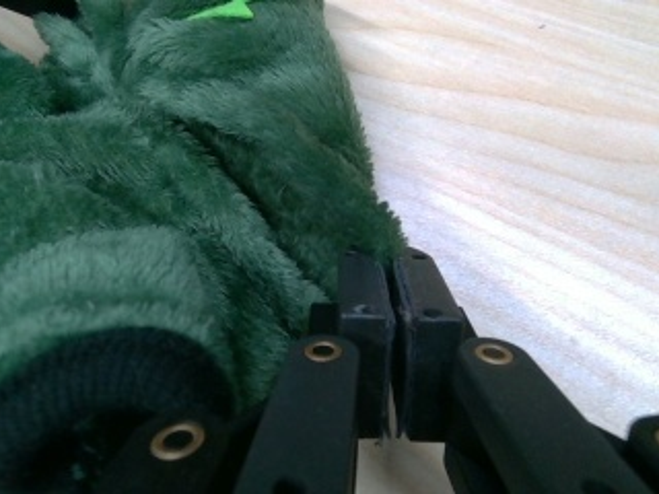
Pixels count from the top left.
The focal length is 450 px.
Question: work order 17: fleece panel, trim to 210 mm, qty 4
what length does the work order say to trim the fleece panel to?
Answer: it says to trim it to 210 mm.

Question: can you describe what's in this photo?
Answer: a fuzzy dark green piece of fabric, which looks like a garment with a dark ribbed cuff, lies bunched up on a pale wood-grain surface. a black gripper reaches in from the bottom with its jaws at the edge of the fabric. a small bright green piece shows near the top.

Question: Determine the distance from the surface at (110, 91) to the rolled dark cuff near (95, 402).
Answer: 3 inches

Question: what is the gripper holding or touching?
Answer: its jaw tips are at the edge of the fuzzy green fabric and look to be touching it.

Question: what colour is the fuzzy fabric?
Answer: it's dark green.

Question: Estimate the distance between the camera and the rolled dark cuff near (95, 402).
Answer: 3 inches

